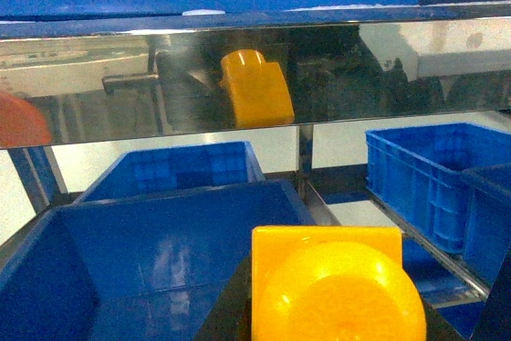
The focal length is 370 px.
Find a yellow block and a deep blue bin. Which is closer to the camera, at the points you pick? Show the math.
Yellow block: pixel (339, 323), depth ≈ 6.3 cm
Deep blue bin: pixel (153, 171), depth ≈ 95.9 cm
Comparison: 6.3 < 95.9
Answer: yellow block
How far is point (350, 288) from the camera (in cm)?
6.4
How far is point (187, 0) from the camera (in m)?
0.196
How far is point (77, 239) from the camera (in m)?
0.547
